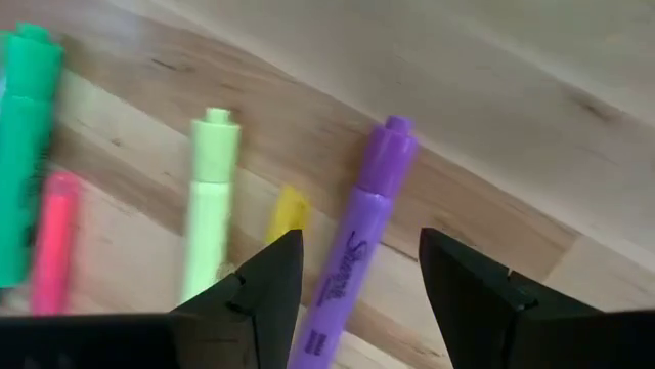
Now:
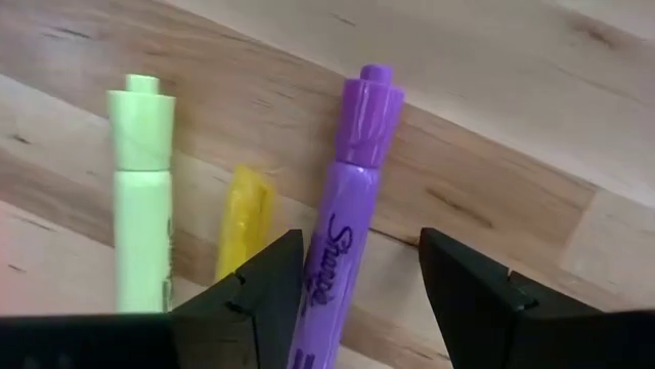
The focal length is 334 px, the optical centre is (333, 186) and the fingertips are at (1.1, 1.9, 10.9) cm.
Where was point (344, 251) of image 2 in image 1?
[359, 259]
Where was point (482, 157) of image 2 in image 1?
[485, 198]
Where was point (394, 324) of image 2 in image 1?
[396, 322]
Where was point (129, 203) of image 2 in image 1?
[199, 206]
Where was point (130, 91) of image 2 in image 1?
[209, 122]
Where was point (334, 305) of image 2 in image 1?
[345, 300]
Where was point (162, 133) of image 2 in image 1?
[229, 155]
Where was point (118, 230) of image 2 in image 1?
[187, 225]
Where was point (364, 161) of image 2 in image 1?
[381, 190]
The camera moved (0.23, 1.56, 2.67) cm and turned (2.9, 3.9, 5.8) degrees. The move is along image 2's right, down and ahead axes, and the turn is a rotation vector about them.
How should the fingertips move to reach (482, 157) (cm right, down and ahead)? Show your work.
In image 1: (485, 198)
Lens distortion: small
Corrected for the turn = (485, 198) rotated by (-2.9, -3.9, -5.8) degrees = (460, 200)
Disparity in y = 200 - 157 = 43 px
Pixels from centre = 200 - 186 = 14 px
Depth = (focal length × move down - pixels from centre × move ahead) / disparity = (334 × 1.56 - 14 × 2.67) / 43 = (521.04 - 37.38) / 43 = 483.66 / 43 = 11.2 cm
Right of the camera = (x - centre x) × depth / focal length = (482 - 333) × 11.2 / 334 = 5.0 cm
Down from the camera = (y - centre y) × depth / focal length = (157 - 186) × 11.2 / 334 = -1.0 cm
From the fingertips = (right, down, depth) - fingertips = (5.0, -1.0, 11.2) - (1.1, 1.9, 10.9) = (3.9, -2.9, 0.3) cm
Would the fingertips close on that exact spot? no
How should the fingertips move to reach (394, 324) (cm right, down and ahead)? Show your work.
In image 1: (396, 322)
Lens distortion: small
Corrected for the turn = (396, 322) rotated by (-2.9, -3.9, -5.8) degrees = (388, 334)
Disparity in y = 334 - 324 = 10 px
Pixels from centre = 334 - 186 = 148 px
Depth = (focal length × move down - pixels from centre × move ahead) / disparity = (334 × 1.56 - 148 × 2.67) / 10 = (521.04 - 395.16) / 10 = 125.88 / 10 = 12.6 cm
Right of the camera = (x - centre x) × depth / focal length = (394 - 333) × 12.6 / 334 = 2.3 cm
Down from the camera = (y - centre y) × depth / focal length = (324 - 186) × 12.6 / 334 = 5.2 cm
From the fingertips = (right, down, depth) - fingertips = (2.3, 5.2, 12.6) - (1.1, 1.9, 10.9) = (1.2, 3.3, 1.7) cm
Would the fingertips close on that exact spot? no
